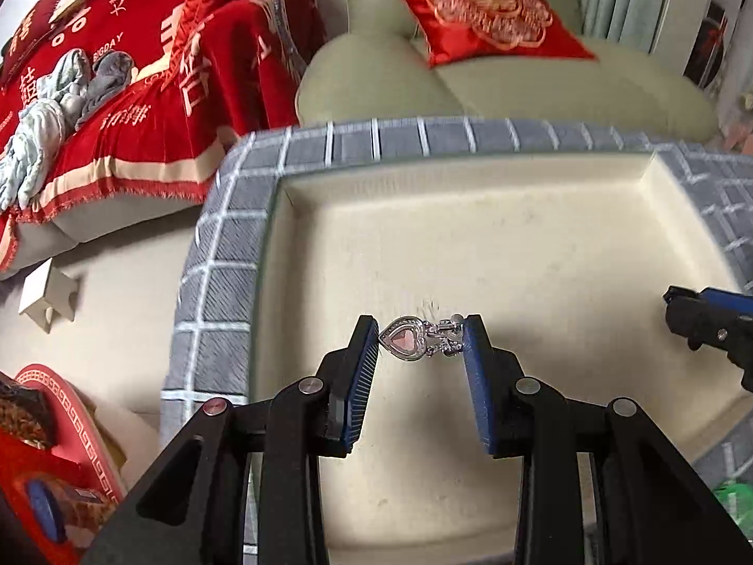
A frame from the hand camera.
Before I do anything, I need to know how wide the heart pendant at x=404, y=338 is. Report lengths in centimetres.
1.8 centimetres

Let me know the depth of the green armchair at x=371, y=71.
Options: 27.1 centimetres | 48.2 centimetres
48.2 centimetres

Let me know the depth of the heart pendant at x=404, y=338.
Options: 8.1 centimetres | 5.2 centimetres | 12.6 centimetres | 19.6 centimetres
12.6 centimetres

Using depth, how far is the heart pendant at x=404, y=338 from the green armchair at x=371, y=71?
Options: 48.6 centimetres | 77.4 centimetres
48.6 centimetres

